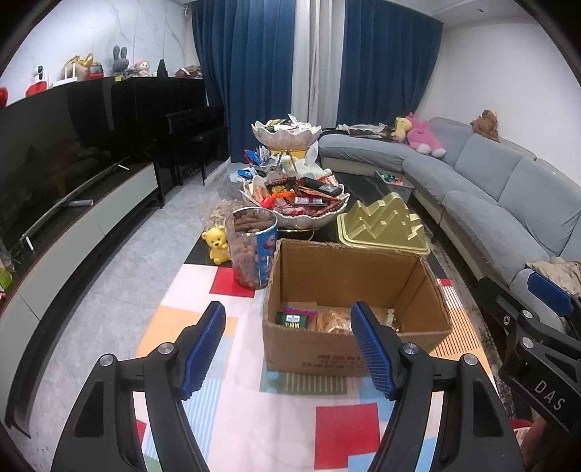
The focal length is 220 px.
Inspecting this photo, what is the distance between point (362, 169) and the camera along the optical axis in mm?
1777

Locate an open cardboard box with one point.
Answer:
[354, 350]

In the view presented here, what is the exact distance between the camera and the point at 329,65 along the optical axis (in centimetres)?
185.1

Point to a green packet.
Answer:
[293,320]

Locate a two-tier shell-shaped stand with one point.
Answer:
(309,215)

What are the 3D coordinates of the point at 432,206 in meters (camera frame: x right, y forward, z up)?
(0.979, 1.274, 0.272)

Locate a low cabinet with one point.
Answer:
[84, 225]

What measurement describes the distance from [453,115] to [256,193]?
2735mm

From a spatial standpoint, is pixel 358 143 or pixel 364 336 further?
pixel 358 143

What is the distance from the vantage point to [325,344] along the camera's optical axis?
22.7cm

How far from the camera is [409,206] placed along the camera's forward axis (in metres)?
1.688

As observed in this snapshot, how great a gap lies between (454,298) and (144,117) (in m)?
2.093

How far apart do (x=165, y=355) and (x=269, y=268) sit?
1.168 feet

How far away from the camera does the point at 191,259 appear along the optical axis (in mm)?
513

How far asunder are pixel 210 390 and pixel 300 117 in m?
2.569

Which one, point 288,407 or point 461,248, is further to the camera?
point 461,248

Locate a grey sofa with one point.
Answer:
(508, 196)

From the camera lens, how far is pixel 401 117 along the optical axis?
209.3 centimetres

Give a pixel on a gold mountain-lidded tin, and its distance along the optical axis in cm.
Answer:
[384,226], 40.2 cm

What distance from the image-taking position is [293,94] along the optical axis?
2.051 metres

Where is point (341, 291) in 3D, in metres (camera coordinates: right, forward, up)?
(0.093, 0.379, -0.079)

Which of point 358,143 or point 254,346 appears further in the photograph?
point 358,143

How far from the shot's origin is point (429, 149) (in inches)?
67.91
